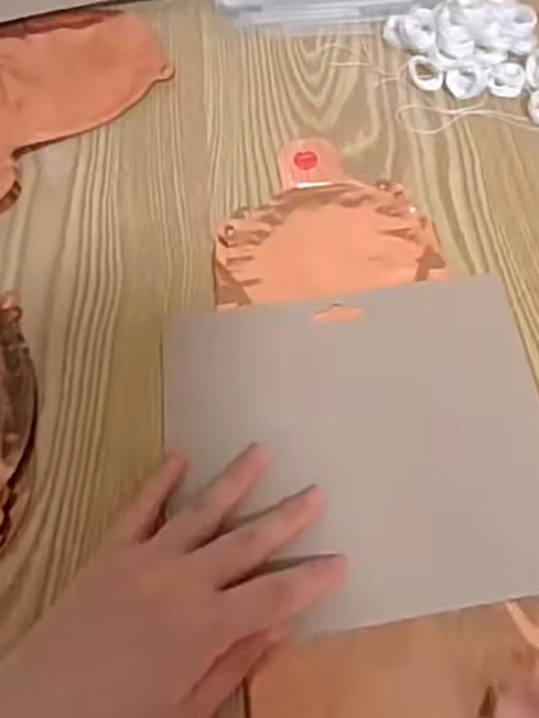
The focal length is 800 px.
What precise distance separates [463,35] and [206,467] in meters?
0.321

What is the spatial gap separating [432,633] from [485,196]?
0.242 m

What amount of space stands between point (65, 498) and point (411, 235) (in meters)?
0.229

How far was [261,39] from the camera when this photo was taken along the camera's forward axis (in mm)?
541

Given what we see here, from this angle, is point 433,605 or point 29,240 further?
point 29,240

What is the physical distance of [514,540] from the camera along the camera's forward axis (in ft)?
1.305

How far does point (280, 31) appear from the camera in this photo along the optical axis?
54.1cm

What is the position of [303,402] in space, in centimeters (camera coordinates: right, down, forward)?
(1.9, 2.0, 43.3)

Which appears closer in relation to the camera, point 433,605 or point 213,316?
point 433,605

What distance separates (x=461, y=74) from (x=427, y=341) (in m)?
0.197

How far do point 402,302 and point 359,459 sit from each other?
0.089m

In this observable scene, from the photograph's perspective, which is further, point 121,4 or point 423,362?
point 121,4

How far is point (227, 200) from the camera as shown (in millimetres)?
487

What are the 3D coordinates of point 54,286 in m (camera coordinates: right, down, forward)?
(-0.122, -0.044, 0.473)

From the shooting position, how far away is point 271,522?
0.392m

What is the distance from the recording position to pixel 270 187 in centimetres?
48.7

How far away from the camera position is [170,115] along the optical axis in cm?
51.9

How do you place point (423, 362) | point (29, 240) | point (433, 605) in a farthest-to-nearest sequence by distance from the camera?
point (29, 240) > point (423, 362) > point (433, 605)

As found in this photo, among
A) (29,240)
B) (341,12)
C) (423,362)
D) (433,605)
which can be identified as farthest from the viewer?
(341,12)

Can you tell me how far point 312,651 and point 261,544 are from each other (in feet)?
0.157

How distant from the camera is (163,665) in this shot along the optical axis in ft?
1.173

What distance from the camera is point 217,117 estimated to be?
0.516 metres

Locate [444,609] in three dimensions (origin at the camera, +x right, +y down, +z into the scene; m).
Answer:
(0.080, 0.107, 0.386)
